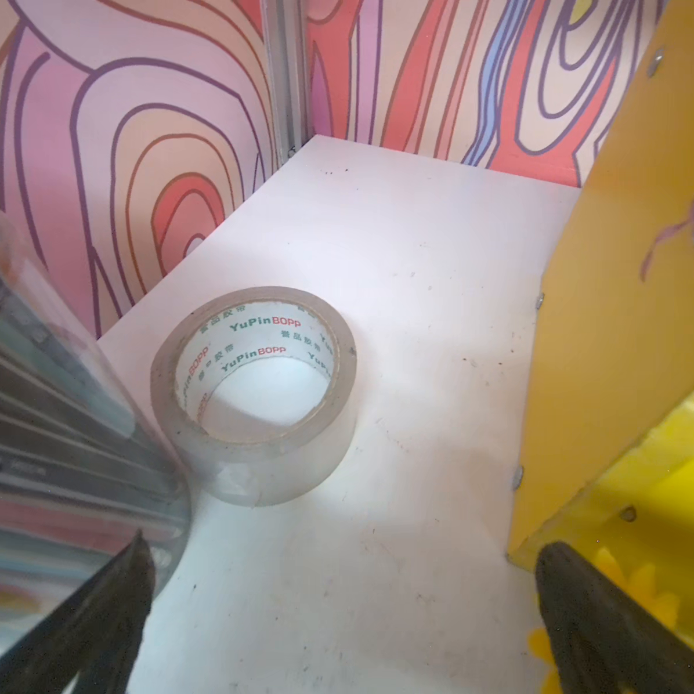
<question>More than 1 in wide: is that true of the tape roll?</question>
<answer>yes</answer>
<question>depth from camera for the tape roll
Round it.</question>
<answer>approximately 9 in</answer>
